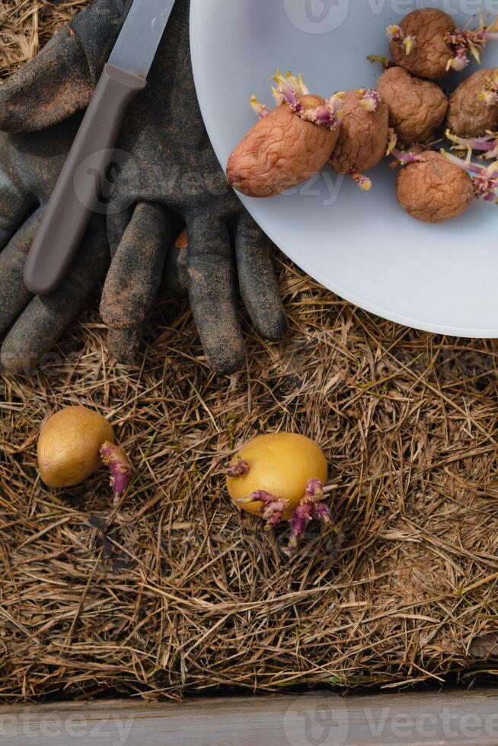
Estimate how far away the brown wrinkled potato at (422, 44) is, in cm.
68.7
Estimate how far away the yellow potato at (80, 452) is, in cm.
72.1
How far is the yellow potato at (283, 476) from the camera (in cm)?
70.6
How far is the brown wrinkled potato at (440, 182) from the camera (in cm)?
68.7
